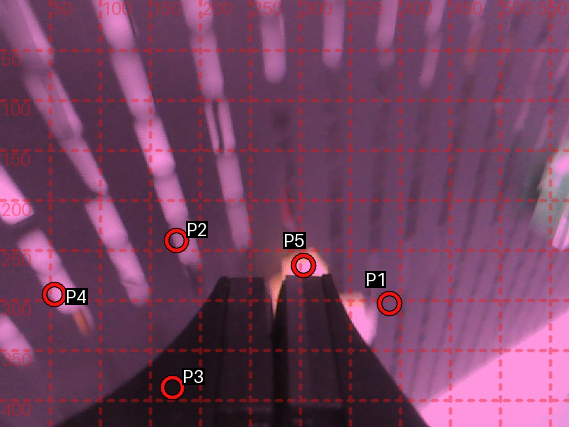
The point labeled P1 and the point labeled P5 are 7 centimeters apart.
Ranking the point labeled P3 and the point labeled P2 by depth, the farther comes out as the point labeled P2.
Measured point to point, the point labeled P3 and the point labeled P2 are 6 centimeters apart.
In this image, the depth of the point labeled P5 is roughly 15 centimeters.
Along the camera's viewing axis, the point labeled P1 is 19 centimeters out.
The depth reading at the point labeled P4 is 12 centimeters.
